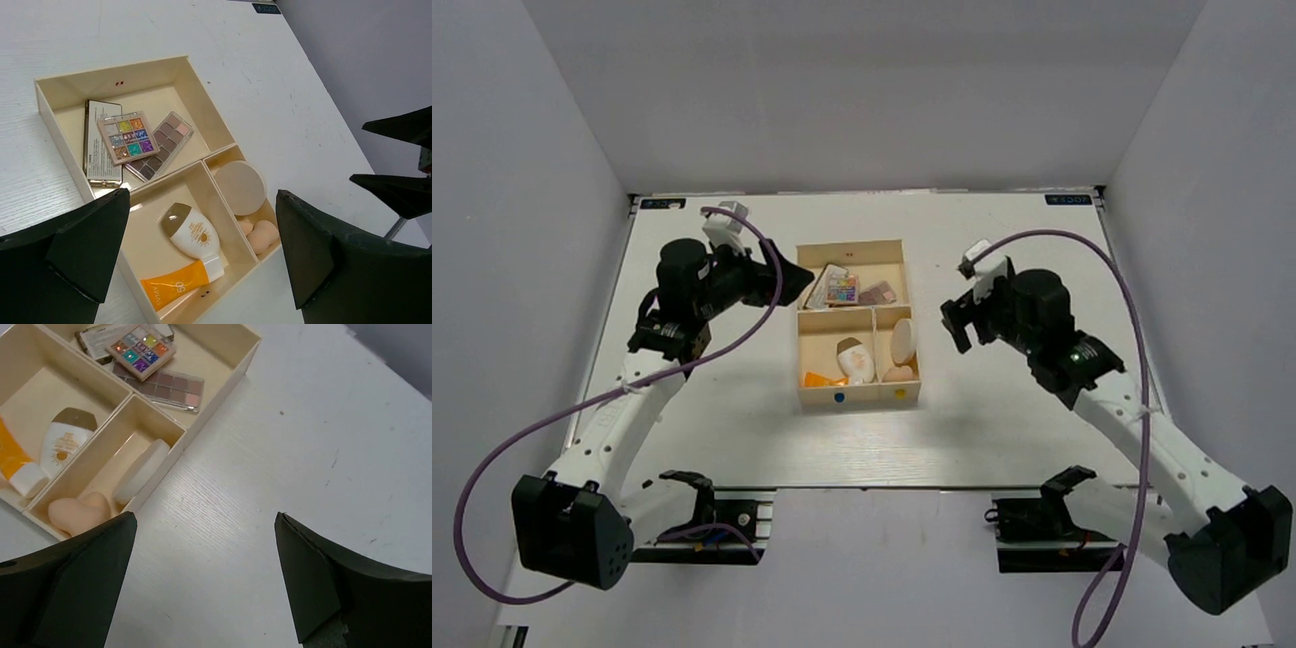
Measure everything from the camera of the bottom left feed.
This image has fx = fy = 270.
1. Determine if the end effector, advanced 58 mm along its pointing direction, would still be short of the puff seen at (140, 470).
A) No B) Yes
B
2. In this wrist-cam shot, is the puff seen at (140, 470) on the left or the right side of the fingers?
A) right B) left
B
